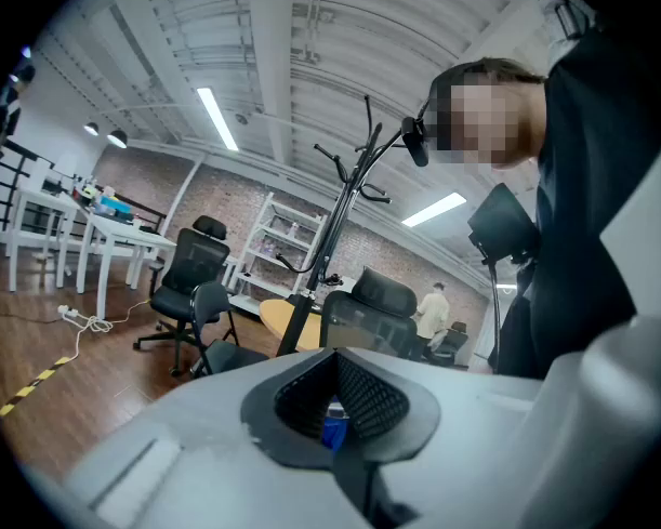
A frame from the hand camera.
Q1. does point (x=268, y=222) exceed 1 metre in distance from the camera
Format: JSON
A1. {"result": true}

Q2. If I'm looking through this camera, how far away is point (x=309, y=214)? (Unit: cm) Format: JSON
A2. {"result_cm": 316.9}

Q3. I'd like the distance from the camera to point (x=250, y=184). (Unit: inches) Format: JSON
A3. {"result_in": 118.8}

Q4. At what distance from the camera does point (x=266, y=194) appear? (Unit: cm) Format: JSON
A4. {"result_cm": 306.9}

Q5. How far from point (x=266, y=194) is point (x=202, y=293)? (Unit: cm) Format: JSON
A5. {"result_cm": 295.6}

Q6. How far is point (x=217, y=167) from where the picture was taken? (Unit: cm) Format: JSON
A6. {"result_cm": 287.0}

